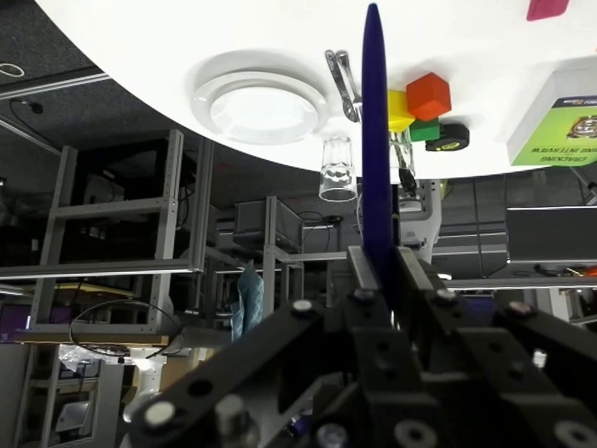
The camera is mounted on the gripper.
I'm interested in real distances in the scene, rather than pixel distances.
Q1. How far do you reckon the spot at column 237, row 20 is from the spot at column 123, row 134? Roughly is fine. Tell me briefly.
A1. Approximately 7 feet.

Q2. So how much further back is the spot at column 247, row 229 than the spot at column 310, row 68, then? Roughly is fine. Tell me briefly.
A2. My estimate is 9 feet.

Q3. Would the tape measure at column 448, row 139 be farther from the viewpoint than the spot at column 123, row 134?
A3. no

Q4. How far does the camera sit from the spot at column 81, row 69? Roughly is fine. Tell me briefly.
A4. About 6 feet from the camera.

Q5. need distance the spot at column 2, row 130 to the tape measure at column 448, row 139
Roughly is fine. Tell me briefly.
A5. 8 feet or so.

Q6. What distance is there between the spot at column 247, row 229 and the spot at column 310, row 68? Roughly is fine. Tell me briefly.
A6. It comes to 9 feet.

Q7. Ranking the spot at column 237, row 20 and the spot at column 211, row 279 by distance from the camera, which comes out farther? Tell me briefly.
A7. That's the spot at column 211, row 279.

